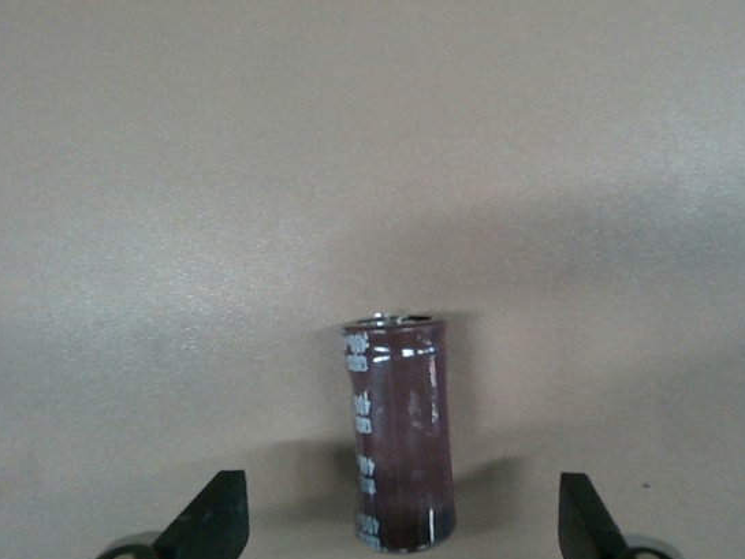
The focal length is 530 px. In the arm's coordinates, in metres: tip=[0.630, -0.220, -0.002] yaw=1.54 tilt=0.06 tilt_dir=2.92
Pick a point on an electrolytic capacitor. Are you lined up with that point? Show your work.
Electrolytic capacitor: pixel (398, 435)
Where the gripper would land: (403, 501)
Error right in the image ≈ 0.000 m
Error up in the image ≈ 0.028 m
Image right, in the arm's axes = (cos(yaw), sin(yaw)) = (cos(1.54), sin(1.54)) = (0.031, 1.000)
Image up, in the arm's axes = (-sin(yaw), cos(yaw)) = (-1.000, 0.031)
Move = error right × image right + error up × image up = 0.000 × (0.031, 1.000) + 0.028 × (-1.000, 0.031) = (-0.028, 0.001) m
Goal = tip + move = (0.630, -0.220) + (-0.028, 0.001) = (0.602, -0.219) m
Length of the move = √((-0.028)² + 0.001²) = 0.028 m
Lined up (within 0.02 m)? 0.028 ≥ 0.02, so no
